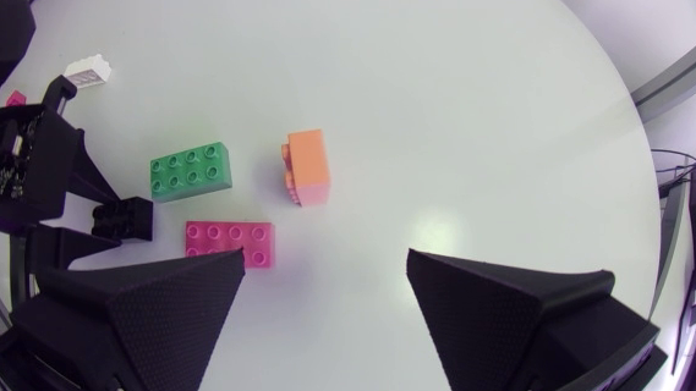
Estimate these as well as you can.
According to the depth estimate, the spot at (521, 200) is 0.223 m from the camera.
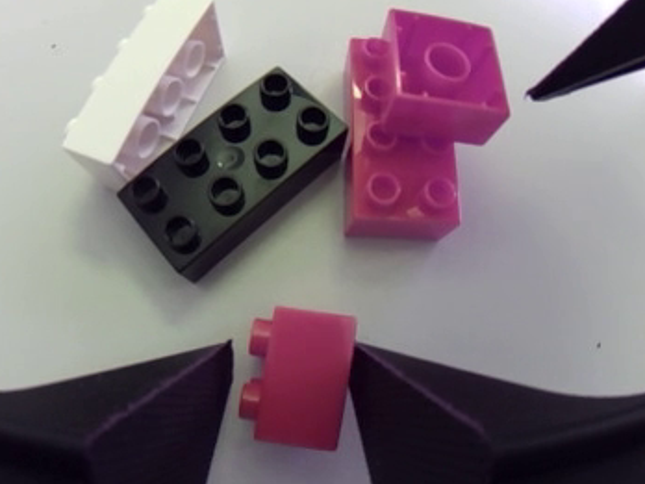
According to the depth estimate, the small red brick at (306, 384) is 0.088 m from the camera.
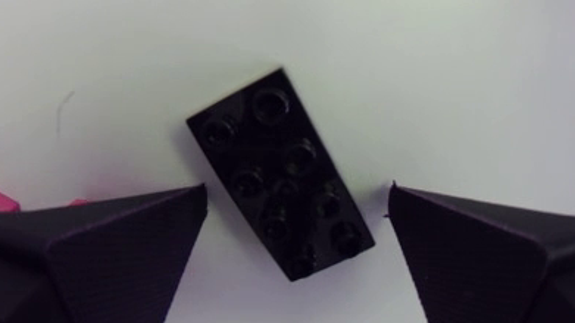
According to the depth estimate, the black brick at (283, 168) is 0.109 m from the camera.
